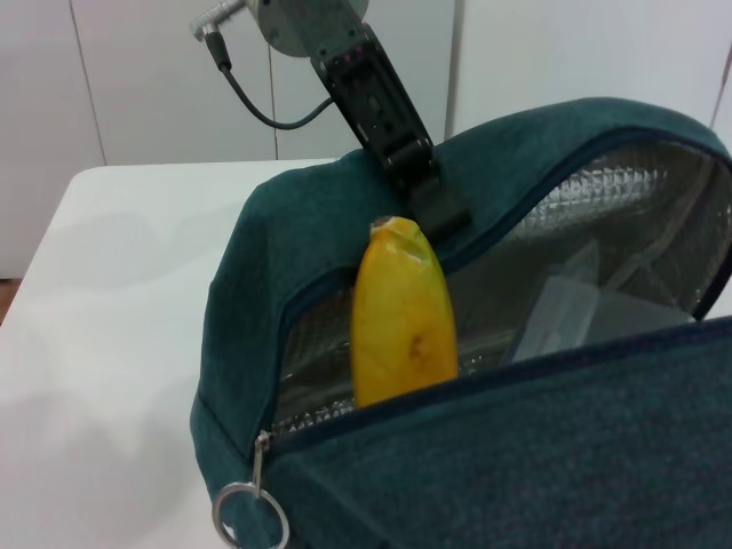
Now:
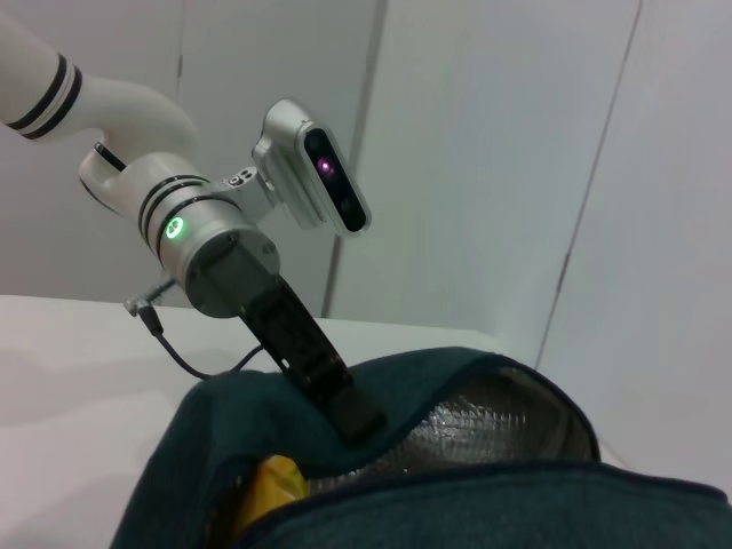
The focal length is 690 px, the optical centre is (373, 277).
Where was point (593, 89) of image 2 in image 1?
out of view
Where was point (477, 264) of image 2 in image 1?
[617, 67]
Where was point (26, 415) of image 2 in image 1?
[128, 289]
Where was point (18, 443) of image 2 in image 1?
[121, 319]
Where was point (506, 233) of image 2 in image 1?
[653, 22]
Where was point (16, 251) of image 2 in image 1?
[132, 119]
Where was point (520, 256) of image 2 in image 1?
[673, 48]
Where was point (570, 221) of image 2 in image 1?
out of view
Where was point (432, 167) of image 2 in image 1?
out of view
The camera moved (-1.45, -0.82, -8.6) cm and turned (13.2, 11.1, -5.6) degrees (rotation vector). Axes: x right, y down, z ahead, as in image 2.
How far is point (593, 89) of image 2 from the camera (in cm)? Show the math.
Same point in image 1: out of view, so can't triangulate
Estimated depth ≈ 73.4 cm
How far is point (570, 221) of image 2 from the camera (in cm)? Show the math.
Same point in image 1: out of view, so can't triangulate
Estimated depth ≈ 76.0 cm
